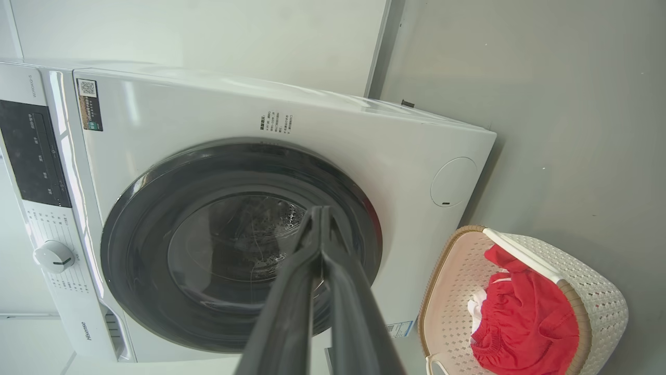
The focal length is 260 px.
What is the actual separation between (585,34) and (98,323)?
107.0cm

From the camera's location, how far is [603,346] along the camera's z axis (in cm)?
26.1

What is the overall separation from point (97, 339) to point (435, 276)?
755 millimetres

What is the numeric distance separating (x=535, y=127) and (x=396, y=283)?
0.435m

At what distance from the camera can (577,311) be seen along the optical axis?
0.250 m

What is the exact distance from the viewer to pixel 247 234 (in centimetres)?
52.8

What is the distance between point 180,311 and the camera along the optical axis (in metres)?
0.513

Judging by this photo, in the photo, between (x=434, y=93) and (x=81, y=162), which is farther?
(x=434, y=93)

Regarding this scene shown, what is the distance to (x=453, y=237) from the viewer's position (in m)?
0.433

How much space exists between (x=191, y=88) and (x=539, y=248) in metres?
0.533

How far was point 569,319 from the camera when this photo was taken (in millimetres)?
329

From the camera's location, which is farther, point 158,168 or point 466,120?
point 466,120

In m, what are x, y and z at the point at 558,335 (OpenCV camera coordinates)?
(0.311, 0.178, 0.339)

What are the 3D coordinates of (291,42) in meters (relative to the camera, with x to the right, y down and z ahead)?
(-0.148, -0.577, 0.882)

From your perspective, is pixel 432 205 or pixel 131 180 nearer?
pixel 131 180

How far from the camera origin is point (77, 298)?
1.653 feet

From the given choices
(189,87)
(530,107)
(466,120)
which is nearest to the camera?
(189,87)

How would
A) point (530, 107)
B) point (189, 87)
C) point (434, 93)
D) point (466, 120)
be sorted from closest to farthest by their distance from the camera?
point (189, 87) < point (530, 107) < point (466, 120) < point (434, 93)

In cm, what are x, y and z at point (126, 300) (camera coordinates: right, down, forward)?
(-37.2, 16.8, 44.4)

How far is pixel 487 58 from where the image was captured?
1.859 ft

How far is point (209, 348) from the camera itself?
21.80 inches

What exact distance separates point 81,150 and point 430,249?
68.0 cm

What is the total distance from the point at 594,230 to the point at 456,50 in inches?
21.39
